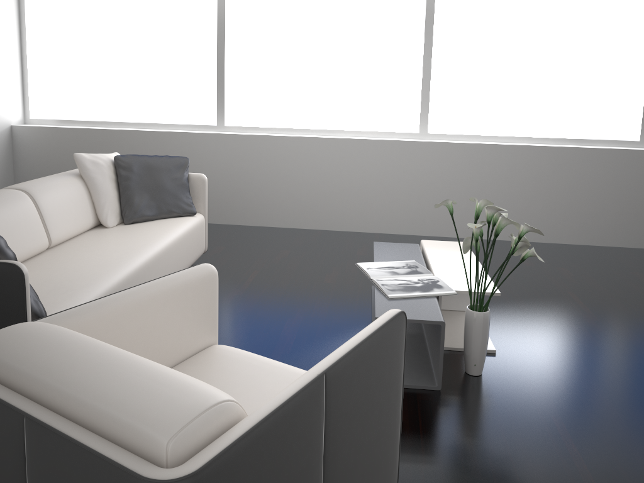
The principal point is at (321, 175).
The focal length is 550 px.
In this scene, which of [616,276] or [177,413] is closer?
[177,413]

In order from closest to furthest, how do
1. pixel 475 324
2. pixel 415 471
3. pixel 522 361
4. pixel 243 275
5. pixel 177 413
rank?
pixel 177 413 → pixel 415 471 → pixel 475 324 → pixel 522 361 → pixel 243 275

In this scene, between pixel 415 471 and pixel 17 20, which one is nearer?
pixel 415 471

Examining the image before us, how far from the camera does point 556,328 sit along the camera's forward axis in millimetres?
3094

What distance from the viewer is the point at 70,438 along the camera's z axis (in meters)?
0.94

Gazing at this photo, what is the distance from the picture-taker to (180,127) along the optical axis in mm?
5447

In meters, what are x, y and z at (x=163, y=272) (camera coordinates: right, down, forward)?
(-0.92, 0.56, 3.20)

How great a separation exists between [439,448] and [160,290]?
1157 mm

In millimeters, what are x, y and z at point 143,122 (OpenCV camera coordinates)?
(-1773, -516, 5487)

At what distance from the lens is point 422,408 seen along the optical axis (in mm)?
2257

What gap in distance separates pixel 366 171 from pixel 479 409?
2.99 meters

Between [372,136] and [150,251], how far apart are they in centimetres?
272

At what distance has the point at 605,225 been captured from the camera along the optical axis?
16.0 ft

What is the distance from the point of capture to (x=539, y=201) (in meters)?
4.93

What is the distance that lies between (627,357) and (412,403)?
125 cm

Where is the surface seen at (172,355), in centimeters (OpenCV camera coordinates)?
(-48, 58, 178)

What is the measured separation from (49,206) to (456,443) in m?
2.43

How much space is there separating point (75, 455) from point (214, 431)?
9.1 inches

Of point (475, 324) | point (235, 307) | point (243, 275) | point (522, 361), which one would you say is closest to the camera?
point (475, 324)

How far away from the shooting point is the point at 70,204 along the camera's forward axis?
331 cm

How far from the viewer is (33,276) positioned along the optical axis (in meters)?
2.59

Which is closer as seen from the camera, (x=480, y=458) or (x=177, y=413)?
(x=177, y=413)

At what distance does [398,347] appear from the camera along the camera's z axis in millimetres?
1551
